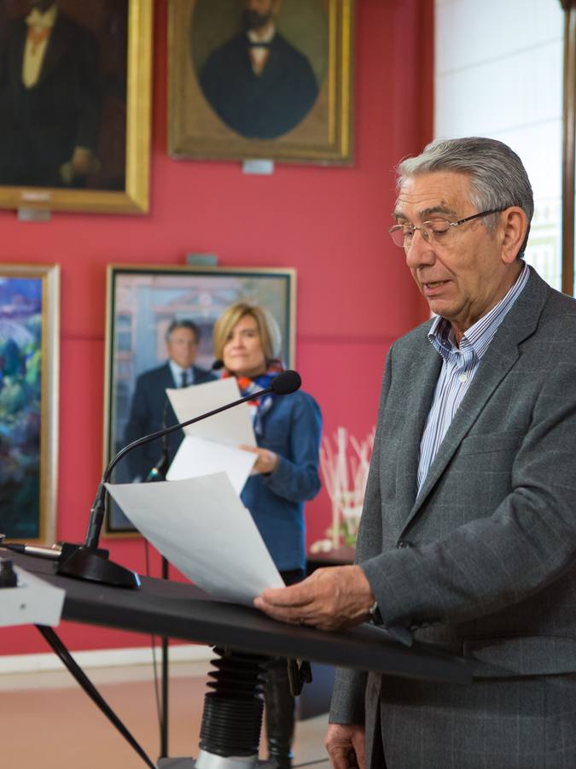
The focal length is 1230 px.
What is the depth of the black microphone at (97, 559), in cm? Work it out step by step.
Edges: (289, 369), (114, 586)
Real size across the line of sight: about 37.4 cm
Apparent size = sqrt((289 - 114)^2 + (586 - 369)^2) = 279 px
Distance = focal length * real size / apparent size = 1230 * 37.4 / 279 = 164.9 cm
